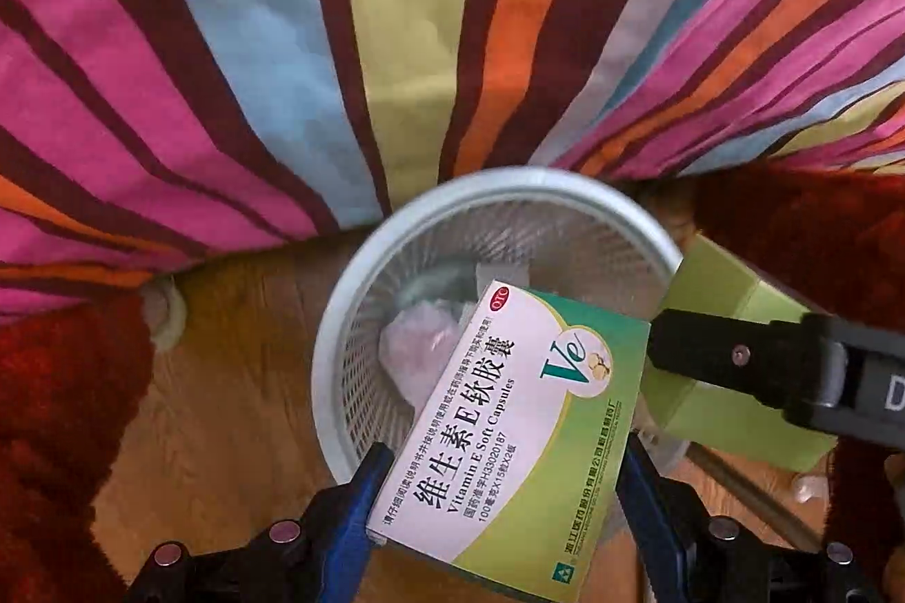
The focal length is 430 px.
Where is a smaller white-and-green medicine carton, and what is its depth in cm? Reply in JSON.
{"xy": [501, 479], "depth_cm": 9.4}
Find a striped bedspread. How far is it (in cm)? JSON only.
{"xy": [245, 105], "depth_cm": 9.2}
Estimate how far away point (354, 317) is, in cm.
21.9
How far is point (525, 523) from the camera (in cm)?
8.9
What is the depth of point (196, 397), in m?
0.378
